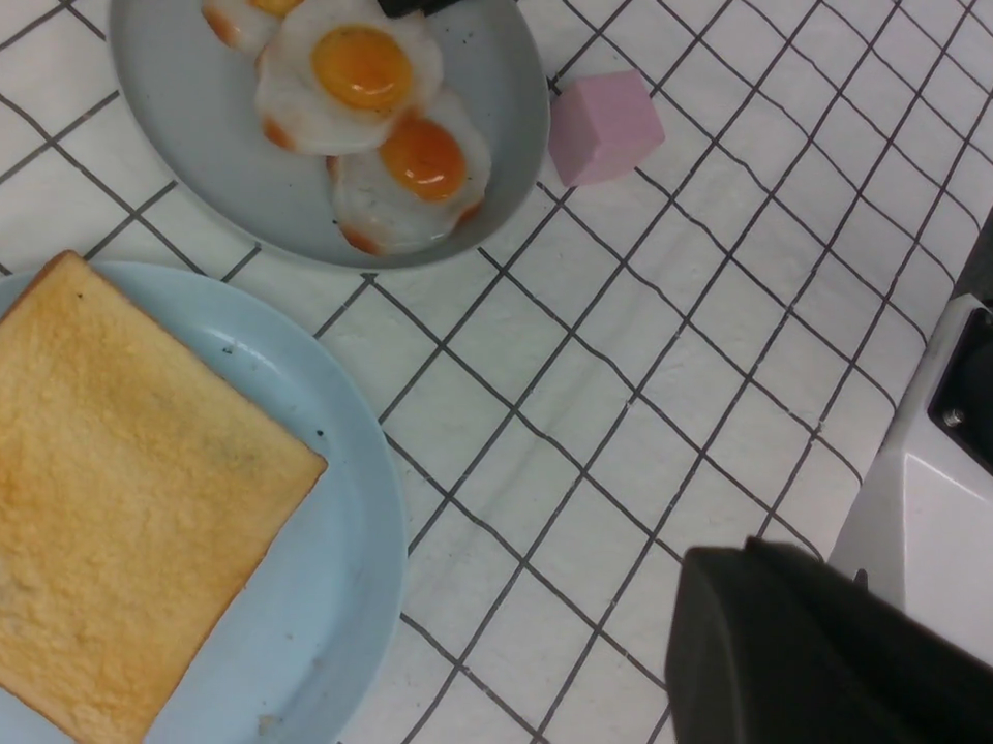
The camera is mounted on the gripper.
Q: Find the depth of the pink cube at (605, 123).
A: 40.9 centimeters.
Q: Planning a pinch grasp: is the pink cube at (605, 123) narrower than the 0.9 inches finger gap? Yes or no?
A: No.
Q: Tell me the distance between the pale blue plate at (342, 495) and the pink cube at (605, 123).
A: 20.3 centimeters.
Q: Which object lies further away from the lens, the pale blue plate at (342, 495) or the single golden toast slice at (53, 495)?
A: The pale blue plate.
